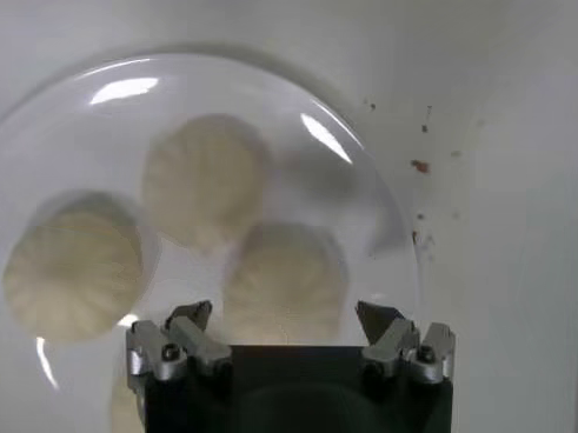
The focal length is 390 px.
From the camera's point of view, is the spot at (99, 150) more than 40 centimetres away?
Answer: Nope.
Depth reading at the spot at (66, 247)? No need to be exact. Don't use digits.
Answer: Twenty-five centimetres.
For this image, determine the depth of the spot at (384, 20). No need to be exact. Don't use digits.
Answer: Thirty centimetres.
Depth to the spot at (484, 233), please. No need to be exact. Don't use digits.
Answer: Thirty-one centimetres.
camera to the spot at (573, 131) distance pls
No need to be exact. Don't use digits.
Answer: Thirty-two centimetres.
